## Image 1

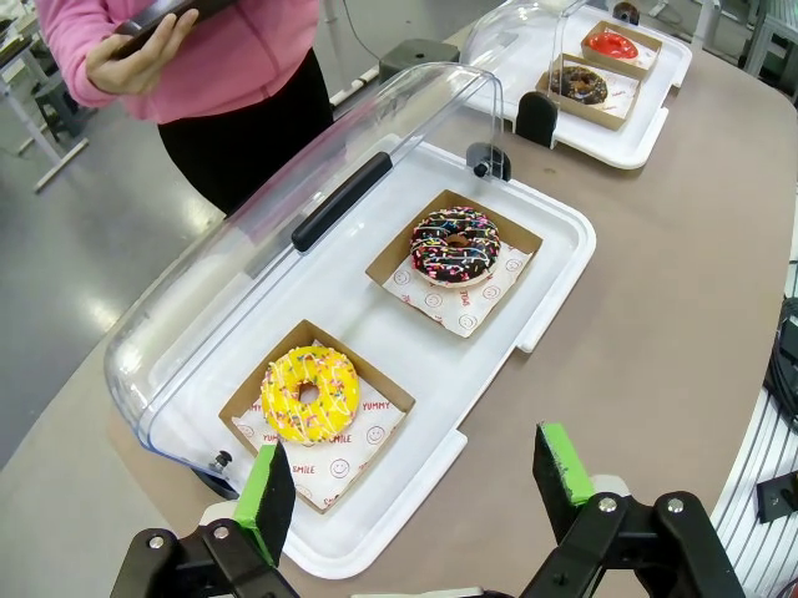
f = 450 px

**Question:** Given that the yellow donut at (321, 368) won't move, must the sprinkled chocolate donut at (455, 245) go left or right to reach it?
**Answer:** left

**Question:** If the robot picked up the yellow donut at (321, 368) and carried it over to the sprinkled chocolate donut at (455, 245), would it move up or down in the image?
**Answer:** up

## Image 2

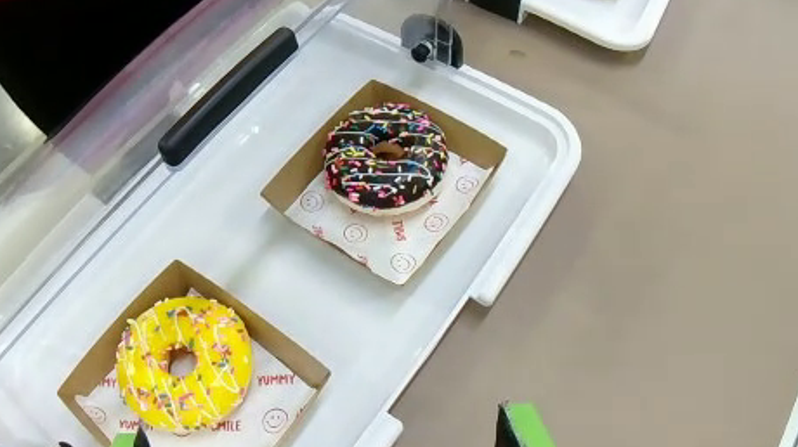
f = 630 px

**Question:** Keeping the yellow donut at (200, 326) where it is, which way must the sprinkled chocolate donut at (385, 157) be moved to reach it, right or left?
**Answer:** left

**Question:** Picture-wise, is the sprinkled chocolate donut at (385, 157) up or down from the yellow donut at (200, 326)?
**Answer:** up

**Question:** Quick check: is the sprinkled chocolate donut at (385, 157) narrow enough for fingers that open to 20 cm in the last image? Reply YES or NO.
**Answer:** YES

